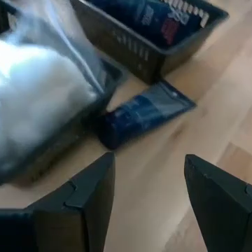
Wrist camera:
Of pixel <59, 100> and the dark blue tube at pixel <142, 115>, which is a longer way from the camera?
the dark blue tube at pixel <142, 115>
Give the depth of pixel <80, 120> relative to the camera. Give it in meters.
0.144m
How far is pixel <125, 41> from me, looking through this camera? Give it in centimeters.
21.1cm
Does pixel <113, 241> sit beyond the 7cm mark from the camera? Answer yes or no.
yes
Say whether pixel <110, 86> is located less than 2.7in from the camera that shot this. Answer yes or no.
no
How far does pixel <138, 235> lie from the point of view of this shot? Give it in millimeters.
150mm
